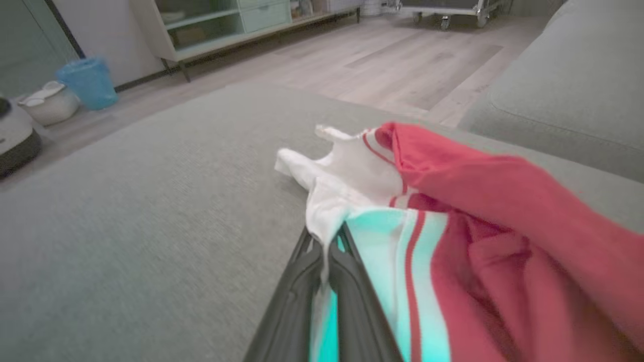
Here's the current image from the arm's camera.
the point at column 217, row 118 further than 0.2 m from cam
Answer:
Yes
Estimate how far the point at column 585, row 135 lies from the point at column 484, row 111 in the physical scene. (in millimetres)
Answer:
They're about 143 mm apart.
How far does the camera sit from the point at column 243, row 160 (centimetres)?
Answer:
Close to 26.0 cm.
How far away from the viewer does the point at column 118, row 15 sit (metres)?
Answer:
Roughly 1.492 m.
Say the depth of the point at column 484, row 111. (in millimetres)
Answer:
Its depth is about 422 mm.
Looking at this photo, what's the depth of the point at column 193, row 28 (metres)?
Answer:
Close to 1.710 m.
